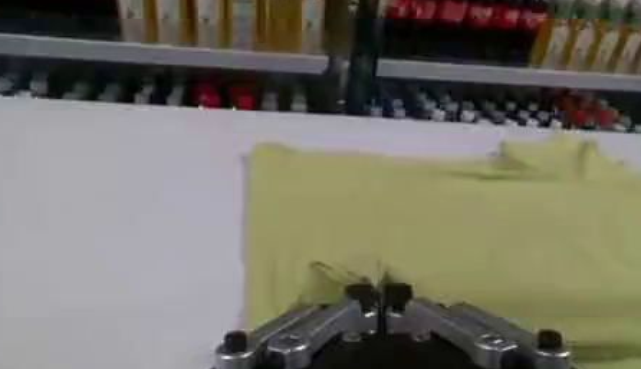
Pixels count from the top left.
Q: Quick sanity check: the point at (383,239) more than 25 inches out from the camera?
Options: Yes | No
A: No
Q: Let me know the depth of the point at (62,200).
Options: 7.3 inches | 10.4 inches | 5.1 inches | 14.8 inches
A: 14.8 inches
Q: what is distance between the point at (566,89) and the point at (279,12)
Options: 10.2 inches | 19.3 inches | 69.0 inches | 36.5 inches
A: 36.5 inches
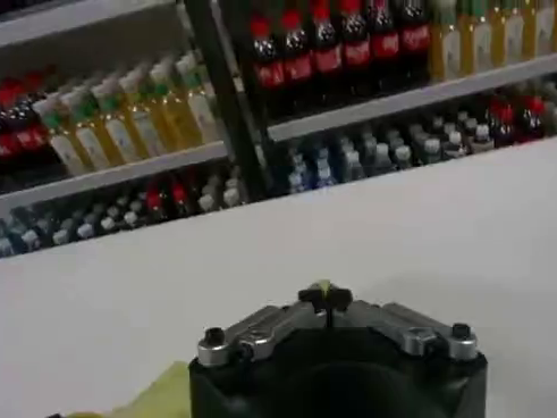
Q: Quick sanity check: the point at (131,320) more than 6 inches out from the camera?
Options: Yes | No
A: Yes
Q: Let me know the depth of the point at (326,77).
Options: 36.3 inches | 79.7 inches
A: 36.3 inches
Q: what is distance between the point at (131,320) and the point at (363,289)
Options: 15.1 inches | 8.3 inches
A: 8.3 inches
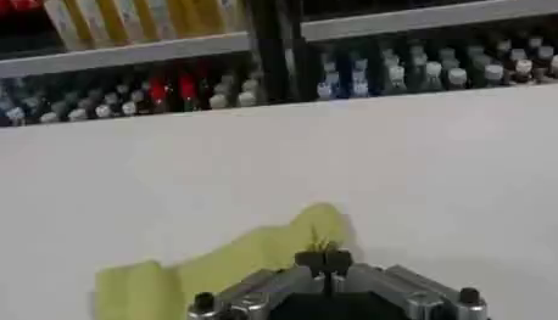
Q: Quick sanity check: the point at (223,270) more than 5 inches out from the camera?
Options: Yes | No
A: Yes
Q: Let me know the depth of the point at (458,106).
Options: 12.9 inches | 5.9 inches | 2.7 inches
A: 12.9 inches
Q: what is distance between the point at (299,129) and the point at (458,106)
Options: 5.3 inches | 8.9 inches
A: 5.3 inches
